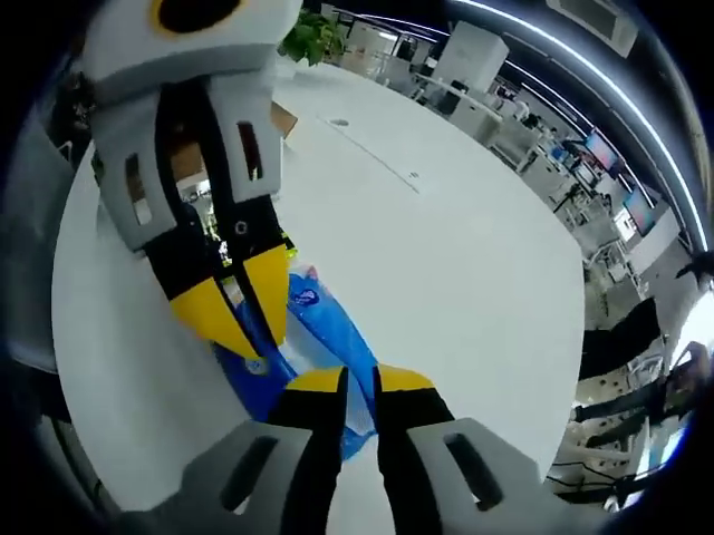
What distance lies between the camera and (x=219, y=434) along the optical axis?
0.118 m

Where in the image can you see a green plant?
(314, 38)

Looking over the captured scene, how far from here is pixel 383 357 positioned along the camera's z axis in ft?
0.638

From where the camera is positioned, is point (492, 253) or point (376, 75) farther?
point (376, 75)

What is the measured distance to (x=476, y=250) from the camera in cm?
32.1

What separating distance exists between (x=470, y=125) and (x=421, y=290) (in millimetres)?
3034

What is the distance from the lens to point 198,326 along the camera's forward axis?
7.4 centimetres

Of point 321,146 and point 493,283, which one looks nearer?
point 493,283

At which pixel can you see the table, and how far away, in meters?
(446, 255), 0.294 meters

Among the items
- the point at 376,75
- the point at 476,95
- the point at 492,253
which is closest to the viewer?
the point at 492,253

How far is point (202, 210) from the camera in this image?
22.4 centimetres

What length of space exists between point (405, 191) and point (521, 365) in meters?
0.306

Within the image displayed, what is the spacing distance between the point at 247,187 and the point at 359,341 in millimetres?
109

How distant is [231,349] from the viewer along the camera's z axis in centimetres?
8.4

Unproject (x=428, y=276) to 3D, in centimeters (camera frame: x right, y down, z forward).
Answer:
(8.2, 1.5, 26.3)

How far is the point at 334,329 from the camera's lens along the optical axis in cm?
13.8

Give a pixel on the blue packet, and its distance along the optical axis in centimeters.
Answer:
(324, 328), 13.6 centimeters

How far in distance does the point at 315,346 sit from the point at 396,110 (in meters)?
0.767

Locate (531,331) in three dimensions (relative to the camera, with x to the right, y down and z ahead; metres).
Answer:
(0.251, 0.098, 0.262)

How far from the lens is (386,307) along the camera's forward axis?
8.86 inches
